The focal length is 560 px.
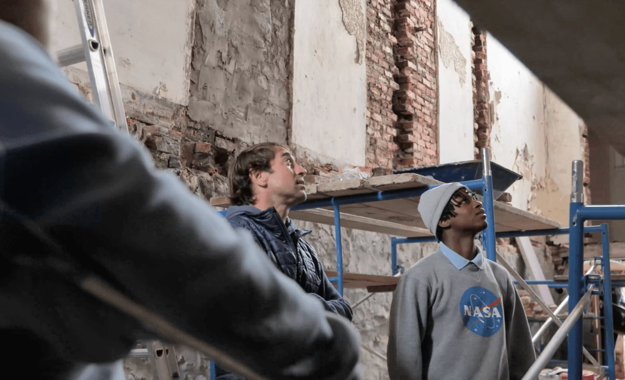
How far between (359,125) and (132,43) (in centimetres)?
251

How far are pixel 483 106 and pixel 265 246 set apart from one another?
20.4 feet

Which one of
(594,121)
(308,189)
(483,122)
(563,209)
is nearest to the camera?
(594,121)

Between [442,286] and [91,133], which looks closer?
[91,133]

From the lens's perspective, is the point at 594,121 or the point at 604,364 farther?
the point at 604,364

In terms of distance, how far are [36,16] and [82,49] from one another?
1426 millimetres

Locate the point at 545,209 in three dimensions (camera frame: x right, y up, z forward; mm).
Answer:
(3878, -325, 9406)

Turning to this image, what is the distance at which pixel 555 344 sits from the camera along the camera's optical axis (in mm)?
2232

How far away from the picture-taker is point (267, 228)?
2.25 m

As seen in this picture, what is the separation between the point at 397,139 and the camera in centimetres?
600

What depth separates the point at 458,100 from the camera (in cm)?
704

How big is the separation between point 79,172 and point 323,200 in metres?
2.86

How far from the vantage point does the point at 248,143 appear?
14.1 ft

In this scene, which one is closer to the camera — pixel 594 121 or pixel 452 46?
pixel 594 121

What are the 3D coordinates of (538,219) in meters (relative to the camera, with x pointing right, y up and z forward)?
(1.60, -0.21, 4.02)

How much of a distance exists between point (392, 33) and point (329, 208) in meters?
2.69

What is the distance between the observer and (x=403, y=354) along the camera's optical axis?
80.6 inches

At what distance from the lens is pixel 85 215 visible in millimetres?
343

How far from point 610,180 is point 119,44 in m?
10.4

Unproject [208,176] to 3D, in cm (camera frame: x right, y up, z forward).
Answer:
(-71, 9, 387)

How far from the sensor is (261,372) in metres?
0.41

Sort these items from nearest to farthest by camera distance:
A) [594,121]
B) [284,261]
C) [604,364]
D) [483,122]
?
[594,121] → [284,261] → [604,364] → [483,122]

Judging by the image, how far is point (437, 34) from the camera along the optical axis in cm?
668
